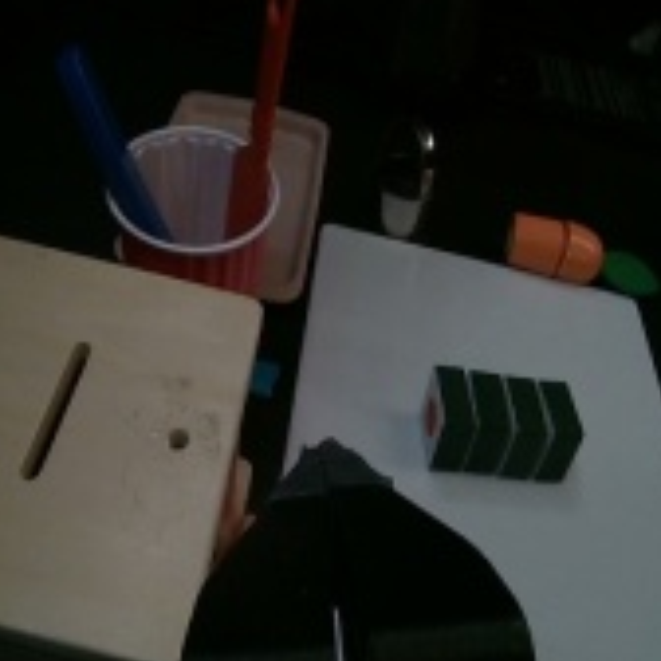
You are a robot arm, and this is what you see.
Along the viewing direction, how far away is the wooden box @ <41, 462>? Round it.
9 in.

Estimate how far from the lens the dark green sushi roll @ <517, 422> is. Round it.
14 in.

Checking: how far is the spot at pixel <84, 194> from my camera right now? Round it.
19 in.

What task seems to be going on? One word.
Grasping

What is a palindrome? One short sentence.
A palindrome is a word or phrase that reads the same forwards and backwards.

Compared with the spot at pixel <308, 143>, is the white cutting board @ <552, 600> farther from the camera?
No.

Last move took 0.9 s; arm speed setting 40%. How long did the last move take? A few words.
It took 0.9 s.

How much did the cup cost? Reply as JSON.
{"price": null, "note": "can't tell from the photo"}

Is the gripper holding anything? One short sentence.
The gripper doesn't appear to be holding anything.

